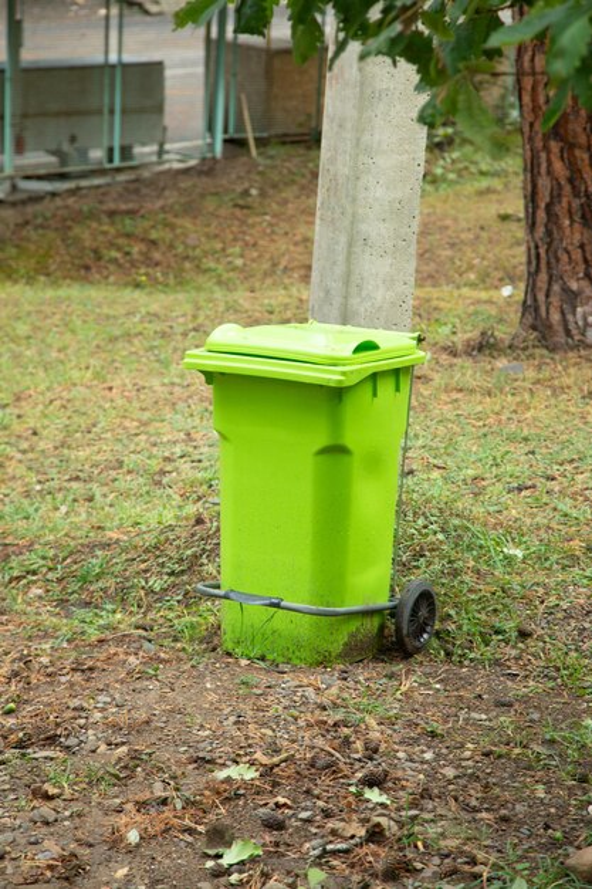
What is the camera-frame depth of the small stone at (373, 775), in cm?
632.9
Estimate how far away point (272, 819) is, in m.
5.94
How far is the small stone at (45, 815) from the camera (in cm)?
602.1
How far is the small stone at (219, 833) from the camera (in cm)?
582.1
